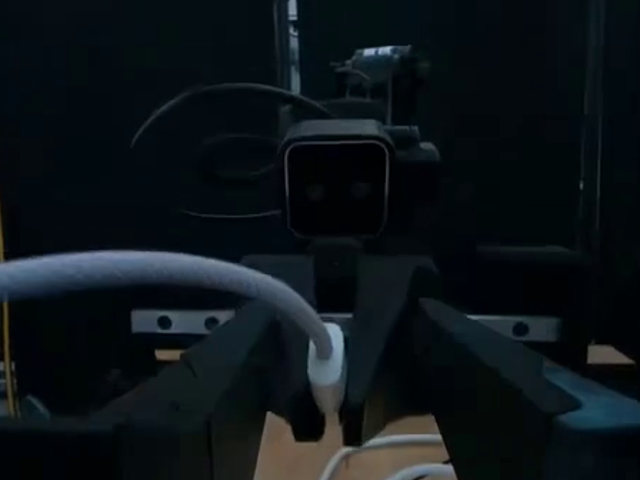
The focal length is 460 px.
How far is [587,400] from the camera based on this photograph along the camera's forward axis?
2.46 inches

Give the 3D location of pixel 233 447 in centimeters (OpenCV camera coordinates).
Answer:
(-1.4, 3.3, 7.2)

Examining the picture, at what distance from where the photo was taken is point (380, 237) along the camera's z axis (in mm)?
210

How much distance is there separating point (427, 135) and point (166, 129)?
71.2 centimetres

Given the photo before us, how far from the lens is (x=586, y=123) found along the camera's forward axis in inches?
50.74

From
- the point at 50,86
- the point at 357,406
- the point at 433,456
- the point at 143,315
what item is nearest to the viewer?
the point at 357,406

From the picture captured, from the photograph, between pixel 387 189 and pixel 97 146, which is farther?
pixel 97 146

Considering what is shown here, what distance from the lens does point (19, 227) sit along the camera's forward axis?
1.231 meters

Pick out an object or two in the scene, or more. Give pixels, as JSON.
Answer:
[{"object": "thin white cable", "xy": [95, 269]}]

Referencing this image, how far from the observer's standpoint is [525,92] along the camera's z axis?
1280mm

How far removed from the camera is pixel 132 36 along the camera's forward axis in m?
1.216

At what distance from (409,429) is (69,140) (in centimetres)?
115.7

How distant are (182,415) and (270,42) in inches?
51.99

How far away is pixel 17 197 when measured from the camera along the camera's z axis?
1.223 m

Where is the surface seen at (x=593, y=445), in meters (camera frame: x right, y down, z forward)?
(0.030, 0.023, 0.053)

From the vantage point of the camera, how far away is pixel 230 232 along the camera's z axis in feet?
4.067

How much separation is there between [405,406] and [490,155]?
49.38 inches

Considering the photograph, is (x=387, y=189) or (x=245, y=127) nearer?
(x=387, y=189)
